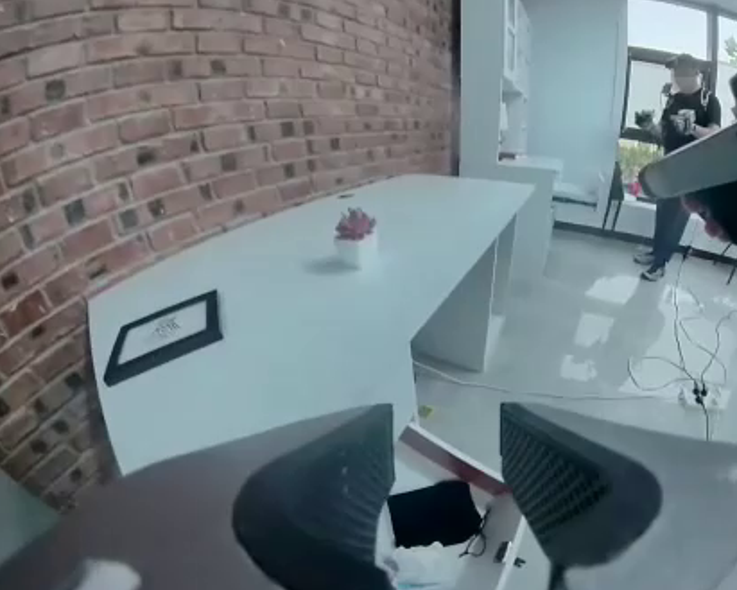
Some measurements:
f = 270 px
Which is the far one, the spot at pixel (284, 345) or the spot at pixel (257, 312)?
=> The spot at pixel (257, 312).
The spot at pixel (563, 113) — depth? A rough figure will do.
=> 164 centimetres.
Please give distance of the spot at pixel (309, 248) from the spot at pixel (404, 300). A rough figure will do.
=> 26 centimetres.
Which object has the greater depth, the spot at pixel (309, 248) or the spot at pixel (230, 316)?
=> The spot at pixel (309, 248).
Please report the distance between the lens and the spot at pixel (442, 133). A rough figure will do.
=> 131 centimetres.
